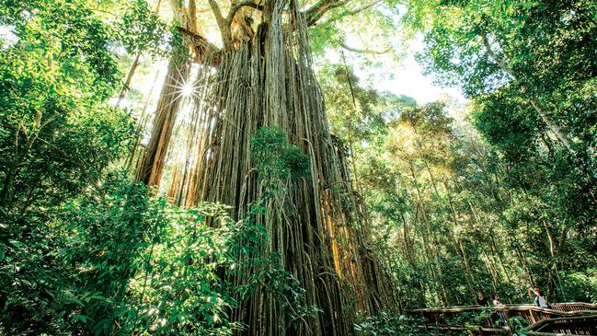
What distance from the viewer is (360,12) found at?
734 centimetres

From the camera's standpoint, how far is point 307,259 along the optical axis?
8.30 feet

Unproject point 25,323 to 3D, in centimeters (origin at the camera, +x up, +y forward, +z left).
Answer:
(-61, 103, 107)

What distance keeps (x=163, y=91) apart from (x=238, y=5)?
6.88ft

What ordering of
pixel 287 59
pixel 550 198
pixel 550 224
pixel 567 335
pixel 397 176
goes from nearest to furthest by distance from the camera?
pixel 567 335, pixel 287 59, pixel 550 198, pixel 550 224, pixel 397 176

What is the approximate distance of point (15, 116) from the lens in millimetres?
2545

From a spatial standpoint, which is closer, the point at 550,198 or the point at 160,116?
the point at 160,116

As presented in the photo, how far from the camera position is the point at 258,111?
373cm

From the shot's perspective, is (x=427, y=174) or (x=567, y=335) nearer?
(x=567, y=335)

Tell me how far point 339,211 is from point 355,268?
0.63 m

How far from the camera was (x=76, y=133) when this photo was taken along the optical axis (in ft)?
9.72

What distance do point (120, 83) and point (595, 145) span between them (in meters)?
5.34

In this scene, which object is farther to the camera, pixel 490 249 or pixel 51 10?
pixel 490 249

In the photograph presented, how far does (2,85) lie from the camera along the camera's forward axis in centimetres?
218

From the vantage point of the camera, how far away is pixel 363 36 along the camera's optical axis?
852 centimetres

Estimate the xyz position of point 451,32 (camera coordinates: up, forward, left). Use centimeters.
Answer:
(281, 543, -317)

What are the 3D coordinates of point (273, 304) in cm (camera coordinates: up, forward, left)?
(-111, 213, 20)

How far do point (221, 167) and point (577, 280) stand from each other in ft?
31.6

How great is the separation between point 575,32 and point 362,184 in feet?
17.2

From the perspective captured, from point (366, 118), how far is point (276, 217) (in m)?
6.89

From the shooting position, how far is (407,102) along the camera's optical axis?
1795 cm

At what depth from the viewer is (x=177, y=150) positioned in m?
3.97

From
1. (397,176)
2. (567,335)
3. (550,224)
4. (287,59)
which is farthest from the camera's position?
(397,176)
